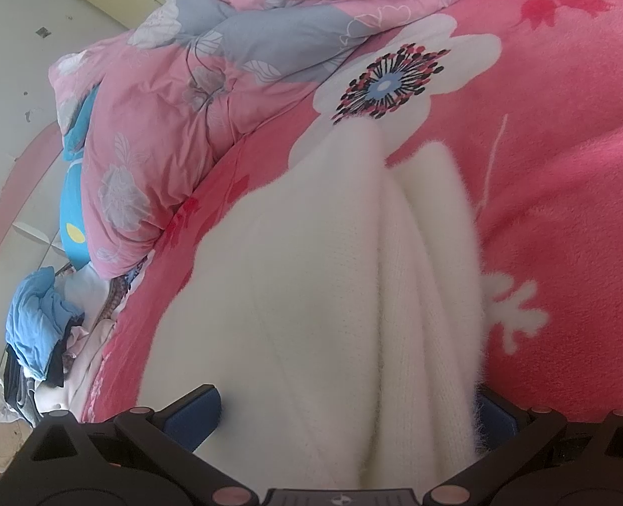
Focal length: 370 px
Please report the distance between the lens and the spot at (362, 60). Use meters. Roughly is fine. Just the number.
0.39

Please report the distance between the lens and the spot at (285, 379). Use meters. Roughly is fine. Just the number.
0.12

Please report the distance between the lens and the spot at (558, 98). Use meters. Roughly is fine. Just the number.
0.17

Please report the distance between the lens and the spot at (407, 278). Use meters. Roughly is fine. Just the number.
0.12

Please report the distance between the lens and the spot at (159, 61). Use meters. Roughly is fine. Just the number.
0.44

